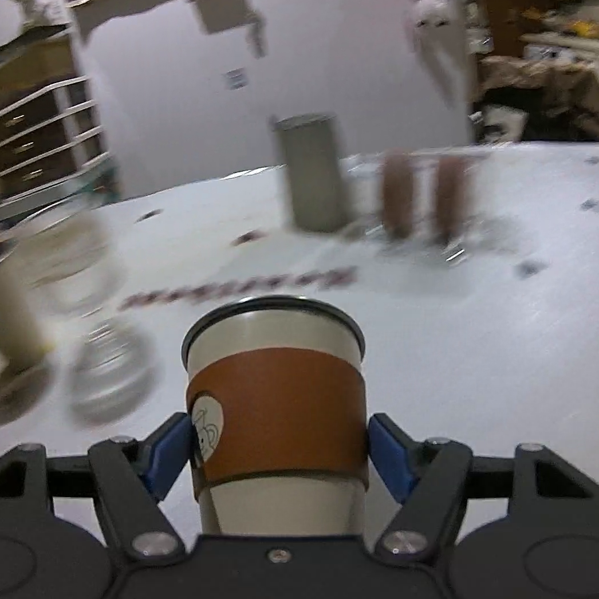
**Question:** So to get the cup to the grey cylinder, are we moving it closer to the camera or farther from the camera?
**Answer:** farther

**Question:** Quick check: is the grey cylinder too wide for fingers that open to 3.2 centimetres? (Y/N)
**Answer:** Y

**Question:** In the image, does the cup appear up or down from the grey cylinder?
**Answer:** down

